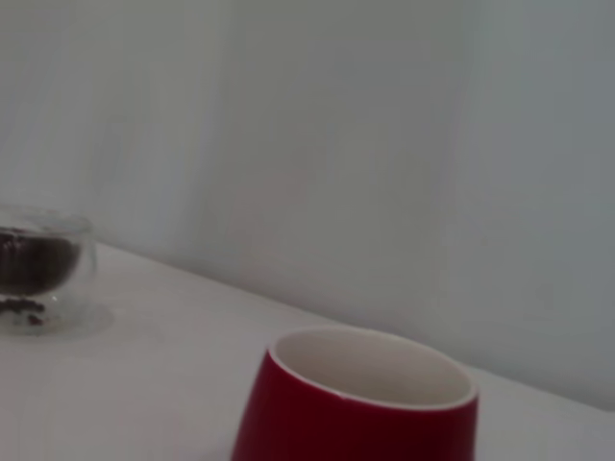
- Is point column 67, row 235 or point column 575, row 343 the nearer one?
- point column 67, row 235
- Tell me the distance from the viewpoint to point column 489, row 324.
- roughly 498 millimeters
- Relative to the camera, is point column 282, row 170 farther off than point column 542, row 343?
- yes
- Can you tell how far point column 576, row 50 is from the camera?
- roughly 456 millimeters
- Please report the distance between the lens and point column 43, row 30.
- roughly 704 millimeters
- Let me check the distance from point column 43, row 30 to point column 489, row 324.
- roughly 608 millimeters
- distance from point column 576, row 50 to point column 542, row 343?
- roughly 234 millimeters
